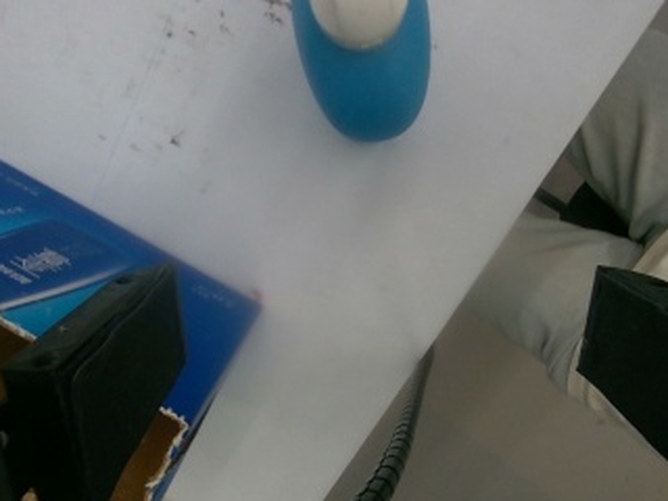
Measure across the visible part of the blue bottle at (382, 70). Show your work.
Actual size ≈ 4.9 cm
Edge pixels: (305, 70), (428, 70)
Apparent size = 428 − 305 = 123 px
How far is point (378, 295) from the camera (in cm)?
36.9
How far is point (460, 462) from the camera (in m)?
1.153
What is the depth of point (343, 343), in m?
0.381
